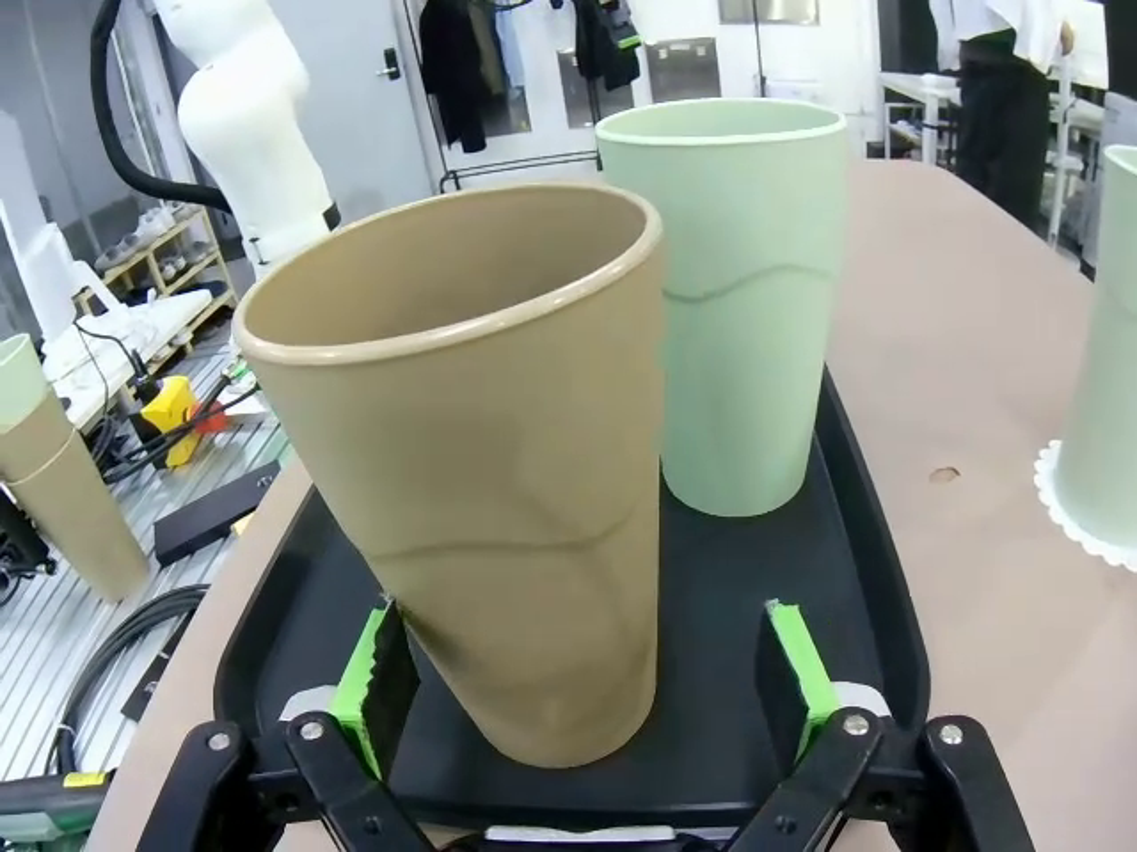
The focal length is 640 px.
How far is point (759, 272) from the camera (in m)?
0.189
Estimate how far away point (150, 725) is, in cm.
21.5
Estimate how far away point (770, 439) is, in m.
0.236
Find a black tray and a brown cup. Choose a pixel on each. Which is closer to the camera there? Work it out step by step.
Black tray: at (697, 767), depth ≈ 18.0 cm
Brown cup: at (452, 355), depth ≈ 8.6 cm
Compare the depths: 8.6 < 18.0
Answer: brown cup
